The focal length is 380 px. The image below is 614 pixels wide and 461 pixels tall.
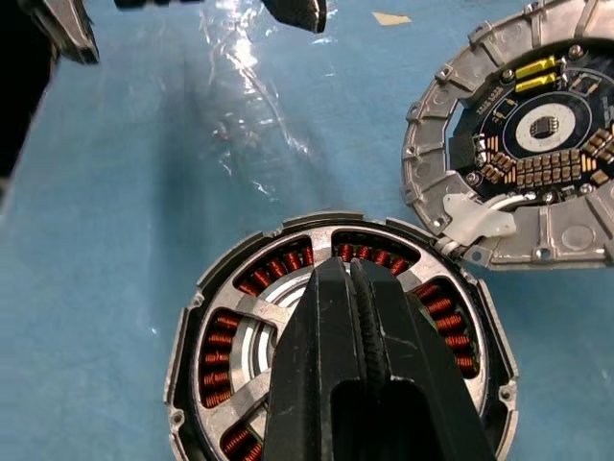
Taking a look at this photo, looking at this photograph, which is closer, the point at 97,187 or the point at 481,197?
the point at 481,197

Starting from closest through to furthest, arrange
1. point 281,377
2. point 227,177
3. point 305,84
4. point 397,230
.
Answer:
point 281,377 < point 397,230 < point 227,177 < point 305,84

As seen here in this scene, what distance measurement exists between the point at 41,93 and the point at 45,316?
0.688 ft

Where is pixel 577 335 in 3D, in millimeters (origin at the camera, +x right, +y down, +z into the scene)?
(92, 34, 126)

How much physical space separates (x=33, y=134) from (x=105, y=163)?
0.079m

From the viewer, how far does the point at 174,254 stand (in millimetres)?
170

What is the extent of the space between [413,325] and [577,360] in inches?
3.46

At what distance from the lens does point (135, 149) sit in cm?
22.4

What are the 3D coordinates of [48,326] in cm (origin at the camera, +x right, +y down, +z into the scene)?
(-10.5, 3.8, 15.7)

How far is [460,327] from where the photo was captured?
0.323 ft

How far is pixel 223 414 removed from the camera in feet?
0.300

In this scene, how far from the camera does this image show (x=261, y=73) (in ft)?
0.844

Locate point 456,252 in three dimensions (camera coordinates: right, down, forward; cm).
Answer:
(4.4, 0.5, 10.8)

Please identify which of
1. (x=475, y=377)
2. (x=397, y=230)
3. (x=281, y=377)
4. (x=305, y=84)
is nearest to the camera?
(x=281, y=377)

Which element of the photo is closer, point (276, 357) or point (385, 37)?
point (276, 357)

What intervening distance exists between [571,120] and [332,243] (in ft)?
0.252

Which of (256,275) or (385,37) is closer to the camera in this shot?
(256,275)

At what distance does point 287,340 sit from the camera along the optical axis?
0.230ft

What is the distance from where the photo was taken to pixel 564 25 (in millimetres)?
108

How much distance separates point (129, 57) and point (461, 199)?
0.973 feet

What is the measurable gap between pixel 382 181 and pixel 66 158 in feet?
0.622

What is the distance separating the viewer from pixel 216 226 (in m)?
0.177

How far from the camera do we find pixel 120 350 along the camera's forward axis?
14.5cm
